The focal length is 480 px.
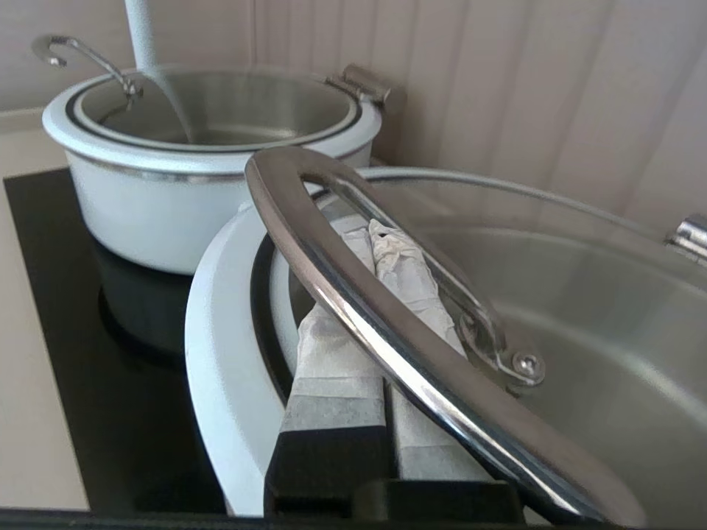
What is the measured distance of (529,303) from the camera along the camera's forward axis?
0.37 meters

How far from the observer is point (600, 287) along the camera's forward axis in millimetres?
357

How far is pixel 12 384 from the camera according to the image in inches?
13.08

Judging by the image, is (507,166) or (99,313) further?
(507,166)

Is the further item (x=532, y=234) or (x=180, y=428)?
(x=532, y=234)

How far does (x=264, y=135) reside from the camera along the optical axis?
0.63 m

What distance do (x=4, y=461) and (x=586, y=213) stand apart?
0.45 metres

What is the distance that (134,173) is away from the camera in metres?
0.38

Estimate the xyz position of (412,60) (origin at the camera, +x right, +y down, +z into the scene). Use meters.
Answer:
(0.072, -0.248, 0.577)

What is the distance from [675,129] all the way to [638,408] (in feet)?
0.70

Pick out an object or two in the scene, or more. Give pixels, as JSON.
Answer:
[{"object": "curved steel handle", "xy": [332, 271]}]

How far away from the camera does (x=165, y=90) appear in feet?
1.94

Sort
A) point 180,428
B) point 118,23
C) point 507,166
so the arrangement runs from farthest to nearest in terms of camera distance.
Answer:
point 118,23
point 507,166
point 180,428

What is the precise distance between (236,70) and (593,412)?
0.56 m

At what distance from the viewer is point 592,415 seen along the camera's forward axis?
1.036ft

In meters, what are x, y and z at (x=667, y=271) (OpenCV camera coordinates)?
(0.218, 0.005, 0.335)

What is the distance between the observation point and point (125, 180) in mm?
390

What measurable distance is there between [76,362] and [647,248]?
1.430 feet
